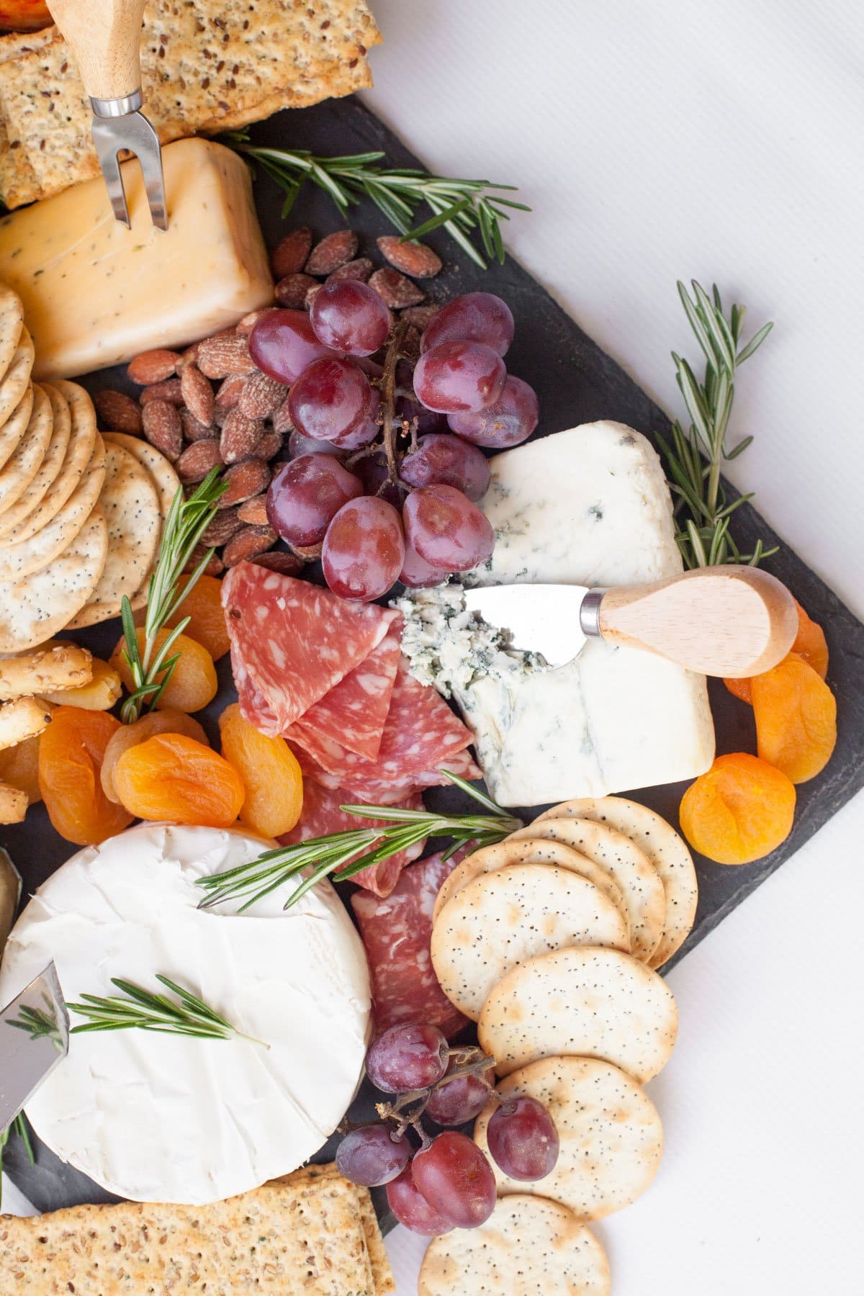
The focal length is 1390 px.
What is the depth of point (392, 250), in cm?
46.2
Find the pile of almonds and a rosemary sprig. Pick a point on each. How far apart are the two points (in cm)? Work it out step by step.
Pile of almonds: pixel (244, 397), depth ≈ 45.9 cm
Rosemary sprig: pixel (354, 842), depth ≈ 44.4 cm
Difference across the image ≈ 15.0 cm
Depth difference = 45.9 - 44.4 = 1.5 cm
Distance = sqrt(difference across the image^2 + depth difference^2) = sqrt(15.0^2 + 1.5^2) = 15.1 cm
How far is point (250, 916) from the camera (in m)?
0.45
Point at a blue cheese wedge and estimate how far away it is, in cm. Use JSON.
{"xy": [604, 685], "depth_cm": 43.7}
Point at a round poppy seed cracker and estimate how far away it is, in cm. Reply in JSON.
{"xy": [580, 1012], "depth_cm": 44.7}
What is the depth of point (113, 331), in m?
0.46
